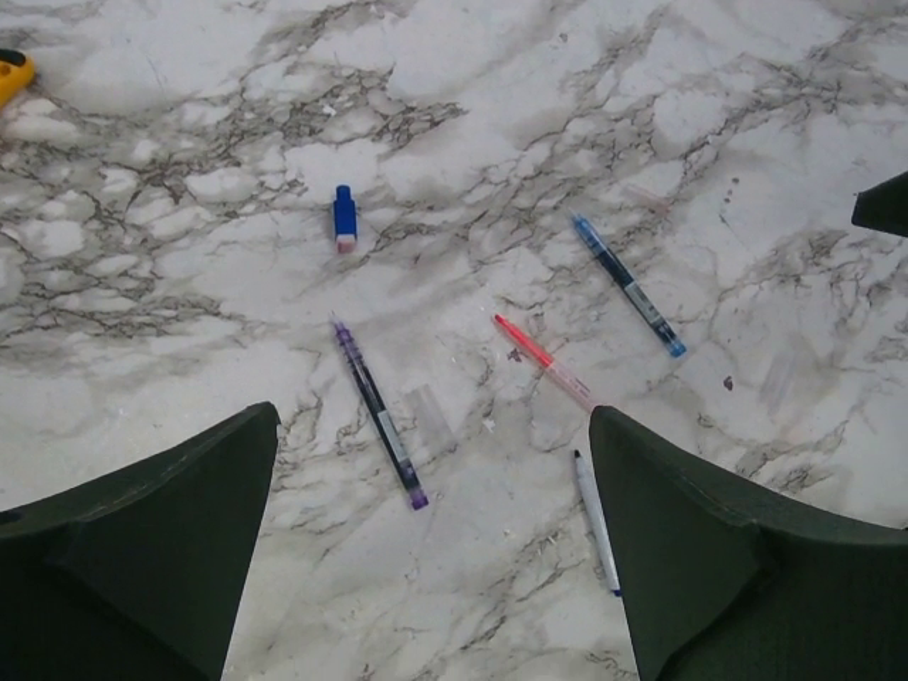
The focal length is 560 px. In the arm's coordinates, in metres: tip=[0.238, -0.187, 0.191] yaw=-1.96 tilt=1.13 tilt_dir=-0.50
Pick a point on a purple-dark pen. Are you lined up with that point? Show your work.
Purple-dark pen: pixel (380, 414)
Spot straight below the gripper: (377, 455)
Gap right in the picture ≈ 0.001 m
Gap up in the picture ≈ 0.022 m
Picture right, in the arm's axes = (cos(yaw), sin(yaw)) = (cos(-1.96), sin(-1.96)) = (-0.379, -0.925)
Picture up, in the arm's axes = (-sin(yaw), cos(yaw)) = (0.925, -0.379)
Move = gap right * picture right + gap up * picture up = 0.001 * (-0.379, -0.925) + 0.022 * (0.925, -0.379) = (0.020, -0.009) m
New position = tip + move = (0.238, -0.187) + (0.020, -0.009) = (0.258, -0.196) m
Length of the move = sqrt(0.020^2 + (-0.009)^2) = 0.022 m
Lined up (within 0.02 m)? 0.022 >= 0.02, so no
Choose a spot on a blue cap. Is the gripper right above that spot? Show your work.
Blue cap: pixel (344, 217)
Spot straight below the gripper: (377, 455)
Gap right in the picture ≈ -0.025 m
Gap up in the picture ≈ 0.138 m
Picture right, in the arm's axes = (cos(yaw), sin(yaw)) = (cos(-1.96), sin(-1.96)) = (-0.379, -0.925)
Picture up, in the arm's axes = (-sin(yaw), cos(yaw)) = (0.925, -0.379)
Move = gap right * picture right + gap up * picture up = -0.025 * (-0.379, -0.925) + 0.138 * (0.925, -0.379) = (0.137, -0.029) m
New position = tip + move = (0.238, -0.187) + (0.137, -0.029) = (0.375, -0.216) m
Length of the move = sqrt(0.137^2 + (-0.029)^2) = 0.140 m
Lined up (within 0.02 m)? 0.140 >= 0.02, so no
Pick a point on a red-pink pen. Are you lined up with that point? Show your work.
Red-pink pen: pixel (546, 362)
Spot straight below the gripper: (377, 455)
Gap right in the picture ≈ 0.102 m
Gap up in the picture ≈ 0.057 m
Picture right, in the arm's axes = (cos(yaw), sin(yaw)) = (cos(-1.96), sin(-1.96)) = (-0.379, -0.925)
Picture up, in the arm's axes = (-sin(yaw), cos(yaw)) = (0.925, -0.379)
Move = gap right * picture right + gap up * picture up = 0.102 * (-0.379, -0.925) + 0.057 * (0.925, -0.379) = (0.014, -0.116) m
New position = tip + move = (0.238, -0.187) + (0.014, -0.116) = (0.252, -0.303) m
Length of the move = sqrt(0.014^2 + (-0.116)^2) = 0.117 m
Lined up (within 0.02 m)? 0.117 >= 0.02, so no
